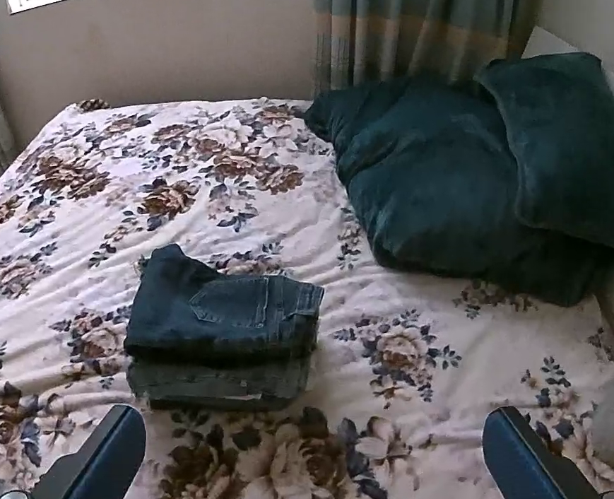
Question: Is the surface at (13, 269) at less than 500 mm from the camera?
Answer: No.

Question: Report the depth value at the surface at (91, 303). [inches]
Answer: ~32.3 in.

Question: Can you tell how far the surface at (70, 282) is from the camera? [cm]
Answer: ~86.4 cm.

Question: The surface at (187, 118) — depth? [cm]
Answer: ~144.3 cm.

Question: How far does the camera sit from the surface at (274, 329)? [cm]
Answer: ~60.9 cm.

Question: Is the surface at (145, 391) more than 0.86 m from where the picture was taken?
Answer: No.

